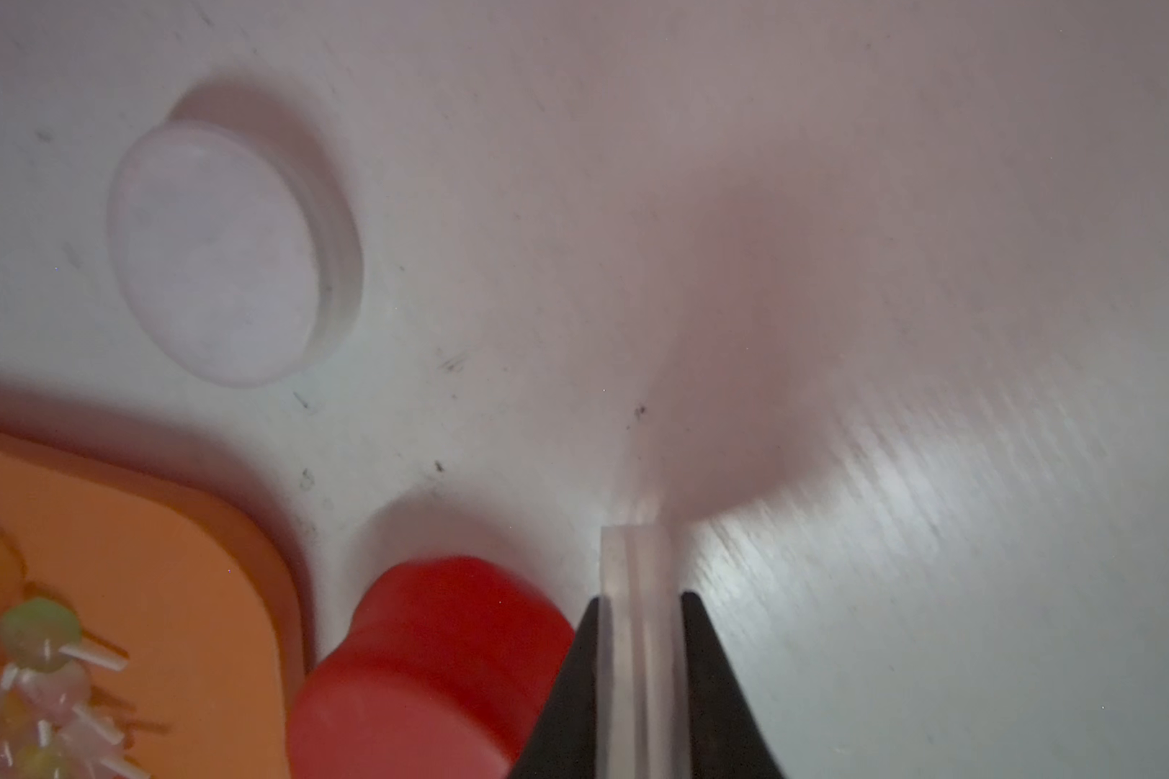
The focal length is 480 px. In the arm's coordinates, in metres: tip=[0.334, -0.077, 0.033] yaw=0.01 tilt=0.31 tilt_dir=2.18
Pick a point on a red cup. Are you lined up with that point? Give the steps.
Red cup: at (423, 699)
Spot straight below the gripper: (651, 622)
Offset right in the image ≈ -0.049 m
Offset up in the image ≈ -0.024 m
Image right, in the arm's axes = (cos(yaw), sin(yaw)) = (cos(0.01), sin(0.01)) = (1.000, 0.010)
Image up, in the arm's axes = (-sin(yaw), cos(yaw)) = (-0.010, 1.000)
Move = offset right · image right + offset up · image up = -0.049 · (1.000, 0.010) + (-0.024) · (-0.010, 1.000) = (-0.049, -0.024) m
Goal = tip + move = (0.334, -0.077) + (-0.049, -0.024) = (0.285, -0.101) m
Length of the move = √((-0.049)² + (-0.024)²) = 0.055 m
Lined up (within 0.02 m)? 0.055 ≥ 0.02, so no
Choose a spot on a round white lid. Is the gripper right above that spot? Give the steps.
Round white lid: at (212, 246)
Spot straight below the gripper: (651, 622)
Offset right in the image ≈ -0.102 m
Offset up in the image ≈ 0.066 m
Image right, in the arm's axes = (cos(yaw), sin(yaw)) = (cos(0.01), sin(0.01)) = (1.000, 0.010)
Image up, in the arm's axes = (-sin(yaw), cos(yaw)) = (-0.010, 1.000)
Move = offset right · image right + offset up · image up = -0.102 · (1.000, 0.010) + 0.066 · (-0.010, 1.000) = (-0.103, 0.065) m
Goal = tip + move = (0.334, -0.077) + (-0.103, 0.065) = (0.231, -0.012) m
Length of the move = √((-0.103)² + 0.065²) = 0.122 m
Lined up (within 0.02 m)? 0.122 ≥ 0.02, so no
